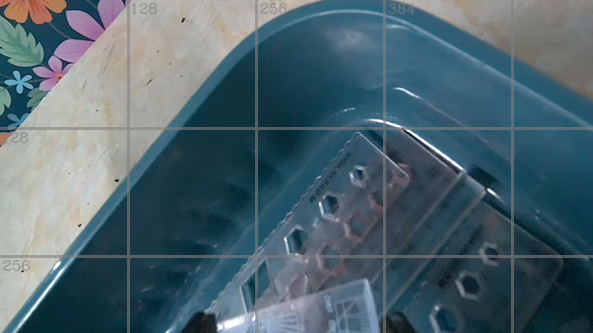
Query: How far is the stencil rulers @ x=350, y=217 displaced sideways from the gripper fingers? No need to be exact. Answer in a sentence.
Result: The horizontal offset in the image from the tool tip to the stencil rulers @ x=350, y=217 is 0.03 m right.
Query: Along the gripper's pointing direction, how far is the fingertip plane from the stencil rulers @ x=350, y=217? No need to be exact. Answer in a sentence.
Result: To be level with the stencil rulers @ x=350, y=217, the gripper must still advance 0.07 m.
